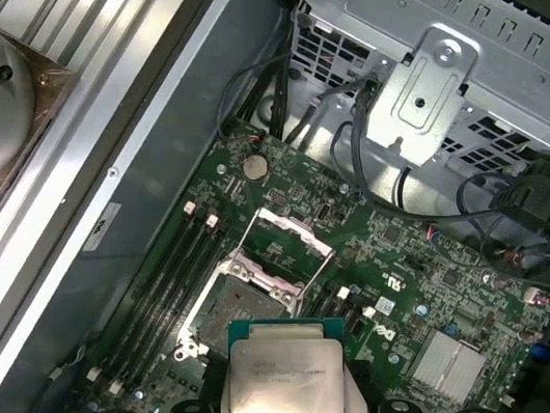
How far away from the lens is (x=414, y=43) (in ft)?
0.865

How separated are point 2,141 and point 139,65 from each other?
13.1 centimetres

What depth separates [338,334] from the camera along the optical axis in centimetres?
16.6

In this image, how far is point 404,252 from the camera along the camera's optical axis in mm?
332

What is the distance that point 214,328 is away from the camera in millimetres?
321

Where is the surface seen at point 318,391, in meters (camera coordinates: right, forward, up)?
(0.016, 0.152, -0.069)

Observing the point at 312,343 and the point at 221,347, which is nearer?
the point at 312,343

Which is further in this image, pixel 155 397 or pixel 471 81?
pixel 155 397

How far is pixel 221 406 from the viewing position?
0.397 ft

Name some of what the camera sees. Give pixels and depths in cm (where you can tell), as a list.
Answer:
- cover (273, 219)
- drive cage (454, 78): 26.1 cm

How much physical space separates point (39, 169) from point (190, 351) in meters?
0.209

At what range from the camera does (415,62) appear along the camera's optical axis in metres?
0.261

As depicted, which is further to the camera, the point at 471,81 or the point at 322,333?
the point at 471,81

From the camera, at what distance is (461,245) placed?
0.334m

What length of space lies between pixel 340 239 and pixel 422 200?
0.263ft

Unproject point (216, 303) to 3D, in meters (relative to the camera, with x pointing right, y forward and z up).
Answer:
(-0.046, 0.324, -0.077)

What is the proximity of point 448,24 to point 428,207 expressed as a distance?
0.145m

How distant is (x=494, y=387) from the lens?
324mm
